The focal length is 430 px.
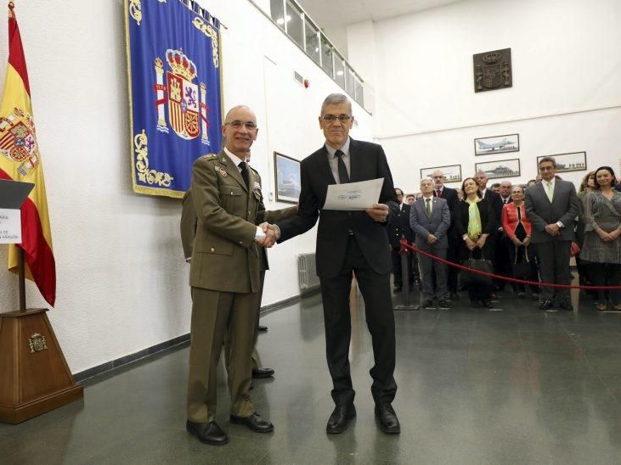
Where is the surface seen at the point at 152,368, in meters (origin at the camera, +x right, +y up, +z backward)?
(-1.20, -1.03, -3.22)

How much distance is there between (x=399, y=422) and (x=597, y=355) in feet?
6.17

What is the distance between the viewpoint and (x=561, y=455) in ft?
5.75

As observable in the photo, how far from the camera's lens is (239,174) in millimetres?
2179

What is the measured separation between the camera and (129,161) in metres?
3.50

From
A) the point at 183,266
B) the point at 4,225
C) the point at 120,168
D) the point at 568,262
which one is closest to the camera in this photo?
the point at 4,225

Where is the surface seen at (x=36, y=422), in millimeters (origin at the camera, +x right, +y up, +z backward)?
(-1494, -1034, -2301)

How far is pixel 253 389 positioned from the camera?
8.82 feet

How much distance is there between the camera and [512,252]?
5.94 m

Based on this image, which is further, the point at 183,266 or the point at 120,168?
the point at 183,266

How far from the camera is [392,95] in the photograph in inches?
455

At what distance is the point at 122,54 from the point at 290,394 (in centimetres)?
299

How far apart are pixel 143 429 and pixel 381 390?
4.02ft

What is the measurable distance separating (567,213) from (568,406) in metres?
3.05

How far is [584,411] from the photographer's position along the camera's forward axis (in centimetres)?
216

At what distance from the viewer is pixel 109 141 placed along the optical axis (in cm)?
332

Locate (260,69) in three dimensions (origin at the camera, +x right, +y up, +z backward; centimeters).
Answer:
(-68, 221, -575)

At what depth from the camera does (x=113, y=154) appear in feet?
11.0

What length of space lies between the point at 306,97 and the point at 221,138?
10.6 feet

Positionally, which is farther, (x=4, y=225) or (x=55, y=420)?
(x=55, y=420)

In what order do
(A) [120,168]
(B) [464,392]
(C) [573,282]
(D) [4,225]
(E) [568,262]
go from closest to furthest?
(D) [4,225] < (B) [464,392] < (A) [120,168] < (E) [568,262] < (C) [573,282]

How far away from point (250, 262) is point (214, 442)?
2.76ft

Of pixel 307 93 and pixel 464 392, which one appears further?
pixel 307 93
